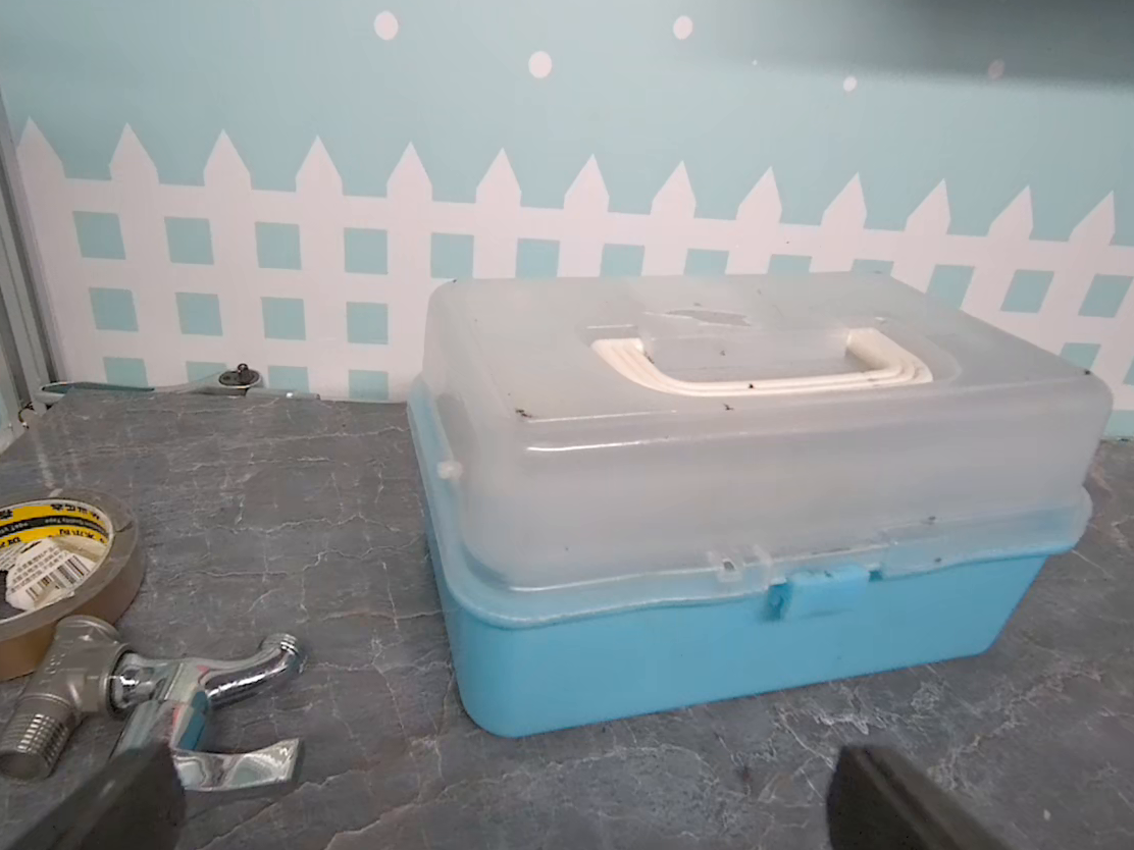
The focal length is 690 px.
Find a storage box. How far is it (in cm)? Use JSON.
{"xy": [751, 480], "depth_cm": 23.0}
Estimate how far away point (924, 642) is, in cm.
29.3
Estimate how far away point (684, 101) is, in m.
0.436
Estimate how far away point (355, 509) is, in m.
0.373
